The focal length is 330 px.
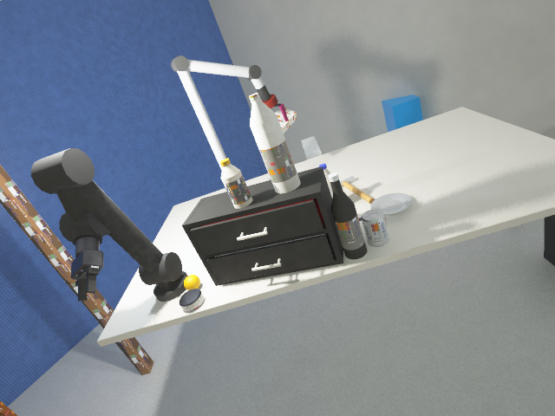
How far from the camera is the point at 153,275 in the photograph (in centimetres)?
124.2

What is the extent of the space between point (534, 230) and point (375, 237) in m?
1.707

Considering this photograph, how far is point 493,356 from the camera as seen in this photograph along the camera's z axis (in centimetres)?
158.2

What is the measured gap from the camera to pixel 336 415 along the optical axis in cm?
159.9

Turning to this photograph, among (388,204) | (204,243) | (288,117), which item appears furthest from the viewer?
(288,117)

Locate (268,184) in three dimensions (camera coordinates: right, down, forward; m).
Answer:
(-0.032, -0.085, 1.189)

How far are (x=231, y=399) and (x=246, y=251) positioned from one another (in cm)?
118.0

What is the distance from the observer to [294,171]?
3.487 feet

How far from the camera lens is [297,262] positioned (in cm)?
112.6

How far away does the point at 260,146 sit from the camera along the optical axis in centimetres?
101.4

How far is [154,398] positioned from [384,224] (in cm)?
184.3

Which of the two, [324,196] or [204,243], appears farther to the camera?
[204,243]

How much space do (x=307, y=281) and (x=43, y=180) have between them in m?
0.840

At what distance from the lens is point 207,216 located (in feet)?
3.702

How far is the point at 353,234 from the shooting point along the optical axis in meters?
1.066

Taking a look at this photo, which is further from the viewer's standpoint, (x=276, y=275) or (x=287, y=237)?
(x=276, y=275)

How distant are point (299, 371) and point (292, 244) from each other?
3.658ft

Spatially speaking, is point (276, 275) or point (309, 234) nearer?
point (309, 234)

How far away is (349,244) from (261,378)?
123.6 cm

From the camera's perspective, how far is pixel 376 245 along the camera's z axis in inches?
44.13

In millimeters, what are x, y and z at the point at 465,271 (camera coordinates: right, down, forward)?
(1163, 395, 2072)

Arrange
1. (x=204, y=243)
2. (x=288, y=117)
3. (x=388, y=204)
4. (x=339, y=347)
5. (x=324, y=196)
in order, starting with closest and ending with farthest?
(x=324, y=196) < (x=204, y=243) < (x=388, y=204) < (x=288, y=117) < (x=339, y=347)

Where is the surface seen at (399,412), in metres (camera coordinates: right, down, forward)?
(0.552, 0.929, 1.514)
